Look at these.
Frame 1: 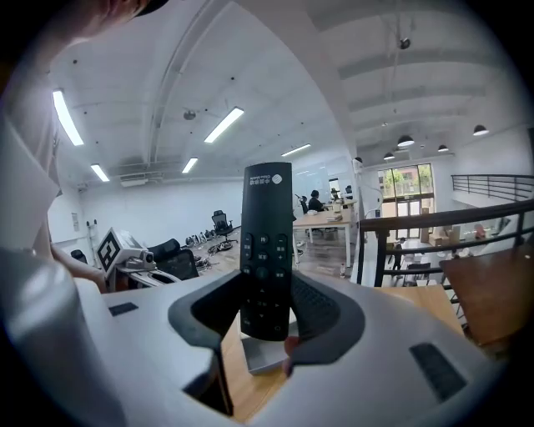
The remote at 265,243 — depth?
Roughly 0.3 ft.
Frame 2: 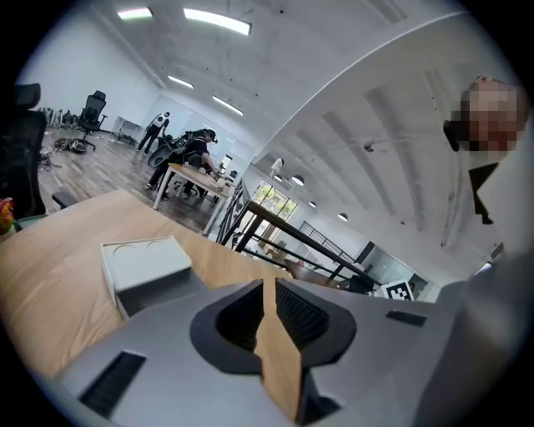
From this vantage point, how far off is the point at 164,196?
Roughly 6.8 ft.
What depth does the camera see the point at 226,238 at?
Roughly 3.5 ft.
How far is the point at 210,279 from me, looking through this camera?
Roughly 1.4 ft.
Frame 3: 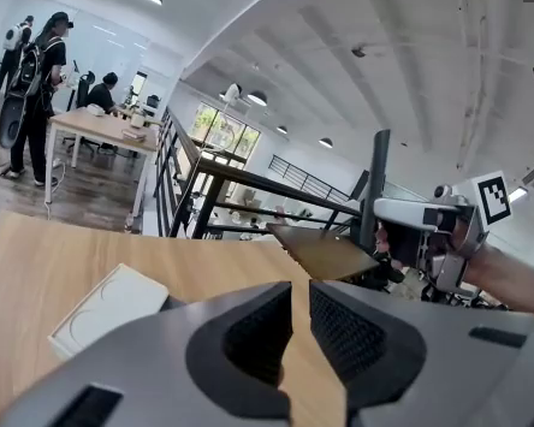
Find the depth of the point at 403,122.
Roughly 11.6 ft.
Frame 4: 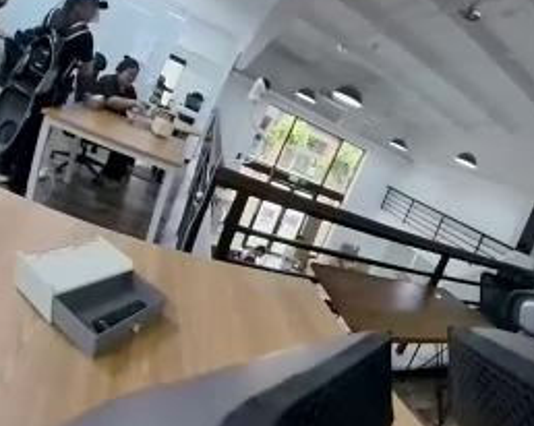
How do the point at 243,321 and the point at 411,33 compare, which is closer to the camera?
The point at 243,321.
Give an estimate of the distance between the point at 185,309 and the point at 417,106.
Roughly 23.0 ft.
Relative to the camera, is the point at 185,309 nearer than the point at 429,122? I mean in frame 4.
Yep.
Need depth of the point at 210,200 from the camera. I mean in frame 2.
Roughly 12.3 ft.
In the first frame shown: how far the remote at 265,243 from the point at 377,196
Roughly 24.9 ft.
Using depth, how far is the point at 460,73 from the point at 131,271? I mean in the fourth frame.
Roughly 18.0 ft.
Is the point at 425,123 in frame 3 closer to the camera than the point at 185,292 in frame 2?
Nope.
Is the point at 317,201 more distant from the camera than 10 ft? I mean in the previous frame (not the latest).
Nope.
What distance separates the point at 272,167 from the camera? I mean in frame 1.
Roughly 0.3 ft.
